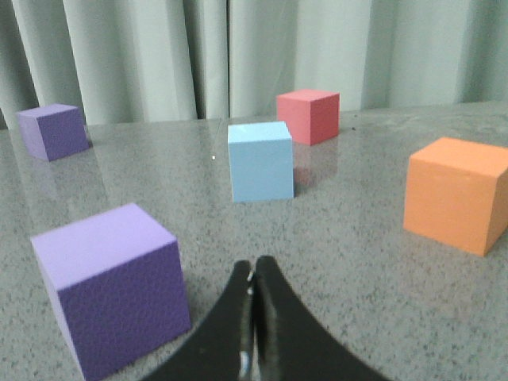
[request] Which has less clearance from the photo's top edge, the pink cube seen at (309, 111) or the orange cube seen at (457, 178)?
A) the pink cube
B) the orange cube
[reply] A
[request] Should a gripper that must stay clear of the pink cube seen at (309, 111) avoid moving left from the orange cube seen at (457, 178), as seen by the camera?
A) yes
B) no
[reply] A
[request] If a text caption were centered exactly between the pink cube seen at (309, 111) and the orange cube seen at (457, 178), on which side of the caption would the pink cube seen at (309, 111) be: left or right?
A) right
B) left
[reply] B
[request] If you convert top-origin pixel y to y-up coordinates using y' = height - y, which has the smaller y', the orange cube seen at (457, 178) or the pink cube seen at (309, 111)?
A) the orange cube
B) the pink cube
[reply] A
